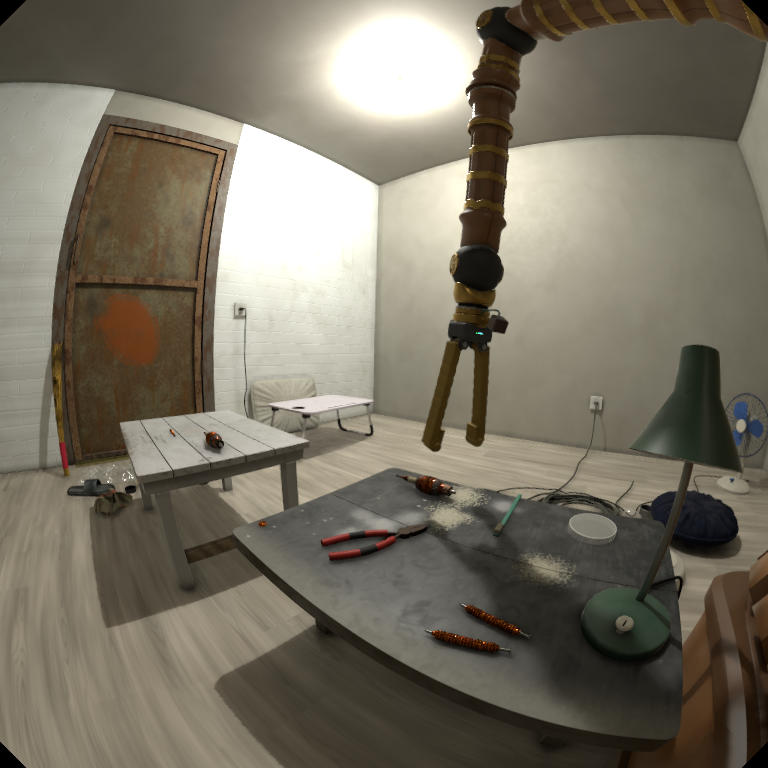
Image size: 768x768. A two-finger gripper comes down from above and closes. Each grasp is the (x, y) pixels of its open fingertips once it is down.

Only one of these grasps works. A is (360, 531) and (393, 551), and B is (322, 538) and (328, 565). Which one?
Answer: A

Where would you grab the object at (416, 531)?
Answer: [[367, 528], [396, 553]]

